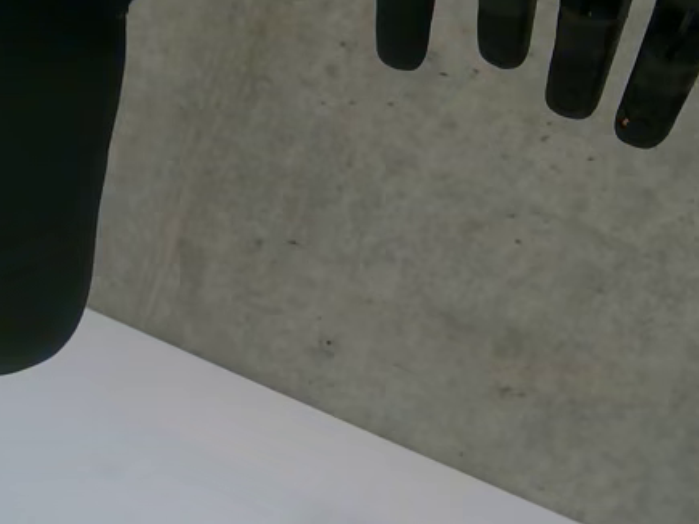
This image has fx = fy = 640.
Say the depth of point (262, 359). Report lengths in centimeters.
72.7

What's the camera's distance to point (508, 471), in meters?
0.690

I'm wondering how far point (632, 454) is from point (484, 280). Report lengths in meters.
0.249

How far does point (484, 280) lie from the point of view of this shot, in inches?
26.2

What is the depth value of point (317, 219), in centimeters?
69.1

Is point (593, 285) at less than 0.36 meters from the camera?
no

